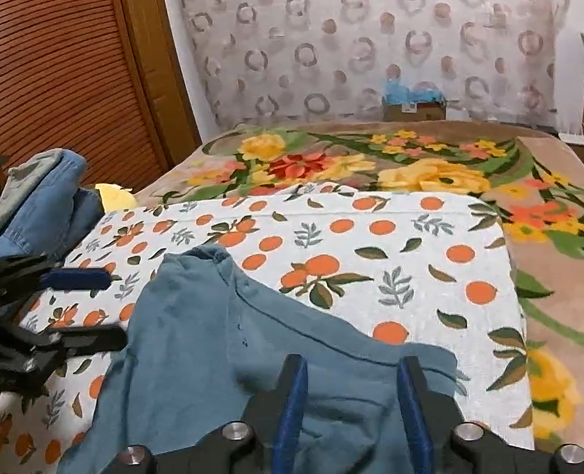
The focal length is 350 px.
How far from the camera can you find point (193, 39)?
2.053 meters

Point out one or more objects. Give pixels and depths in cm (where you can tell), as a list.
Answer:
- louvred wardrobe [32, 33]
- pants [219, 344]: 18.5 cm
- floral blanket [581, 299]: 43.2 cm

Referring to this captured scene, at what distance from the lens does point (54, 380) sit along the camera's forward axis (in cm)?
21.5

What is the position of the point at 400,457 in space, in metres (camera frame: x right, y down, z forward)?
(0.039, 0.084, 0.113)

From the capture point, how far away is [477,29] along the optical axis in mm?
1457

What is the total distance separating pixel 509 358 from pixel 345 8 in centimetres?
200.7

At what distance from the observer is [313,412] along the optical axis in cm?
13.9

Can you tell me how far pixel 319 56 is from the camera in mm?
1872

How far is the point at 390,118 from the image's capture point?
1758mm

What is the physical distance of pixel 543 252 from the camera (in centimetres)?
54.5

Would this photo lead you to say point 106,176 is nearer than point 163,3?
Yes

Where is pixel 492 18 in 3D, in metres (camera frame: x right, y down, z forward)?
(0.951, -1.180, 1.384)

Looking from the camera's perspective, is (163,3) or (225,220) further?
(163,3)

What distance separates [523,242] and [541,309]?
18.3 centimetres

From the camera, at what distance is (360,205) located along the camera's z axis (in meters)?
0.290

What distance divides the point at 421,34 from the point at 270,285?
1.887 meters

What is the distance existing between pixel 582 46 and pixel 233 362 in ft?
7.204

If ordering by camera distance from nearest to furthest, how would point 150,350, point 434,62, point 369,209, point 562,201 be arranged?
point 150,350
point 369,209
point 562,201
point 434,62
